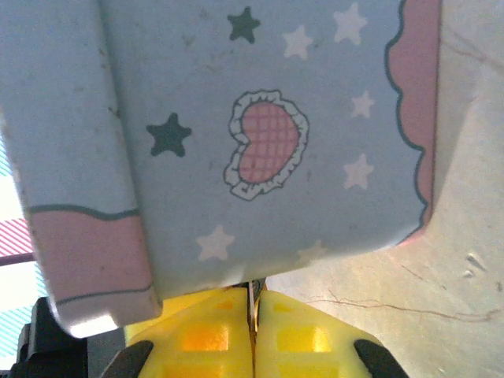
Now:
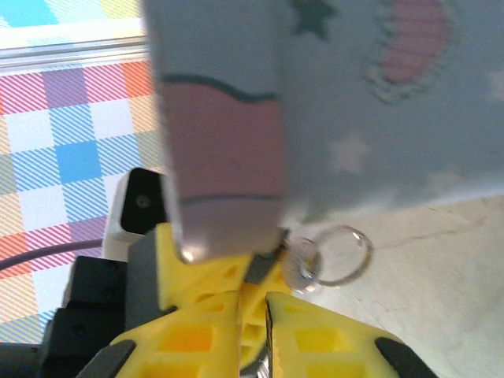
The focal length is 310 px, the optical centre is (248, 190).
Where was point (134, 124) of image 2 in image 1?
hidden
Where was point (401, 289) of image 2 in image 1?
hidden
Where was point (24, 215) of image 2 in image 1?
out of view
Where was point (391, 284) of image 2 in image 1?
hidden
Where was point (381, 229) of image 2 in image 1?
[350, 282]
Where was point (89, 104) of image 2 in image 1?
hidden
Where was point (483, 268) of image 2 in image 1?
out of view
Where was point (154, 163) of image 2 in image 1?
hidden
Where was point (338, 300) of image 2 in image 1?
hidden
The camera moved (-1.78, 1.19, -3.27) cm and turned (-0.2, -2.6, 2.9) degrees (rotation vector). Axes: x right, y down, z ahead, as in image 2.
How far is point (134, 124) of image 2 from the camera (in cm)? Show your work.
Match in image 1: hidden, so can't triangulate
Estimated depth ≈ 72.3 cm
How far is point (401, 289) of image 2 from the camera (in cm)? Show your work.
Match in image 1: hidden, so can't triangulate
Estimated depth ≈ 13.1 cm
